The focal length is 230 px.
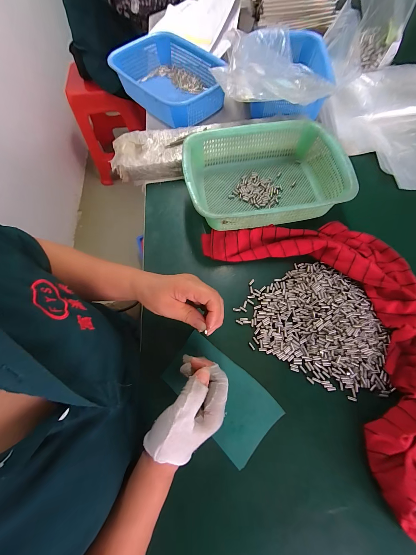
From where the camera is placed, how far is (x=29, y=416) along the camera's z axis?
0.17 metres

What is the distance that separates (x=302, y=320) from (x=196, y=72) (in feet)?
2.33

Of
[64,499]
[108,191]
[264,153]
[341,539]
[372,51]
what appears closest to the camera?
[64,499]

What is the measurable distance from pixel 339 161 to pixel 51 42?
1.59 meters

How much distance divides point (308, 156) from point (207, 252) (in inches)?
12.45

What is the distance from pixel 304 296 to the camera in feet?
1.26

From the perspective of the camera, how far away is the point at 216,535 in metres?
0.26

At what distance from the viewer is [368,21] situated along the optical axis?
60.6 cm

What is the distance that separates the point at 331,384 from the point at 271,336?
11.3 centimetres

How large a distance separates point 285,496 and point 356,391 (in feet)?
0.57

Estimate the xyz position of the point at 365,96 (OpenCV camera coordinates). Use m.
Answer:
(0.393, -0.445, 0.574)

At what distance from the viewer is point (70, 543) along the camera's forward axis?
172mm

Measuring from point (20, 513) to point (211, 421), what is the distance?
15.8cm

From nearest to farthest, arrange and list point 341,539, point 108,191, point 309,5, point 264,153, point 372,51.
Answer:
point 341,539
point 264,153
point 372,51
point 309,5
point 108,191

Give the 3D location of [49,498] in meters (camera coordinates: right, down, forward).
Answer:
(-0.117, 0.165, 0.162)

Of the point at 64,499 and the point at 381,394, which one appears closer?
the point at 64,499

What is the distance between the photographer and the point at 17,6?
3.650ft

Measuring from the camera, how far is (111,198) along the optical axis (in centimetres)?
157.7

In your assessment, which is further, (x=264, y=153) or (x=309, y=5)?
(x=309, y=5)

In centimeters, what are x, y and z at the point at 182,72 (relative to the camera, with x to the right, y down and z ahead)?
(-6.7, -56.1, 66.4)

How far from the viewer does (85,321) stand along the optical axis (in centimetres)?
24.2

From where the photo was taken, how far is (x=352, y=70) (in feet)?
2.11

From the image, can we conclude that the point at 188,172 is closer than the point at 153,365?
No
